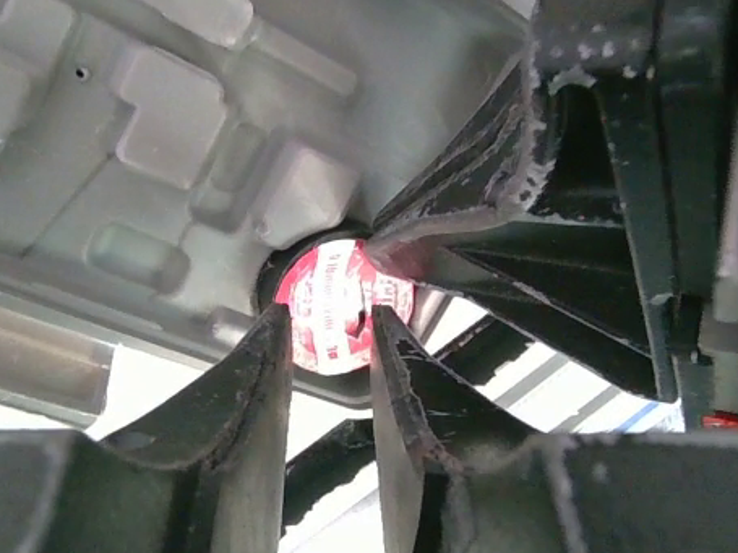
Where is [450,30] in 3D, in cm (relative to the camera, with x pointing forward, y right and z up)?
(17.1, 2.2, 6.8)

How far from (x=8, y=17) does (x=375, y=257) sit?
10.0cm

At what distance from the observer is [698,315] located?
9.1cm

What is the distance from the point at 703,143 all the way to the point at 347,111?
12.4 centimetres

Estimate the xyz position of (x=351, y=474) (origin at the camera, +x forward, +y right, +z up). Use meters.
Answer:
(0.226, -0.007, -0.070)

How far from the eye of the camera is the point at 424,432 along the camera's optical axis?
0.08 m

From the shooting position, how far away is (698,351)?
3.92 inches

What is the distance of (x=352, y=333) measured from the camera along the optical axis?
17.9 centimetres

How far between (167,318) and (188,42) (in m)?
0.07

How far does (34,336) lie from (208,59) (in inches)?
3.08

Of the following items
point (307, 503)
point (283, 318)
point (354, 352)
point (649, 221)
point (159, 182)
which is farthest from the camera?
point (307, 503)

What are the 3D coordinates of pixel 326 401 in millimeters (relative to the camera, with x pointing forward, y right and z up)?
(183, -12, -36)

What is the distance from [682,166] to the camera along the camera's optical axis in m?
0.06

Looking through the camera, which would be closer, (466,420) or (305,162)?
(466,420)

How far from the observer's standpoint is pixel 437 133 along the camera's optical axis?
0.18 m

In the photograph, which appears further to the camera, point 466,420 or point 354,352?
point 354,352

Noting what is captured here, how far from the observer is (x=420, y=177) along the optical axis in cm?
15.0

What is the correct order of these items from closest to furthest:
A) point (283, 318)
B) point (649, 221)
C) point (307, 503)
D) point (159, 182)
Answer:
1. point (649, 221)
2. point (283, 318)
3. point (159, 182)
4. point (307, 503)

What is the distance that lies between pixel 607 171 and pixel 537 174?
16mm

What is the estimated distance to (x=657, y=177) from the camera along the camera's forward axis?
6.4cm

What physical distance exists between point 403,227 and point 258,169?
0.05 metres

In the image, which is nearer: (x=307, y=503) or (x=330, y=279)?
(x=330, y=279)

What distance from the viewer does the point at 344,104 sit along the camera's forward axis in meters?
0.17
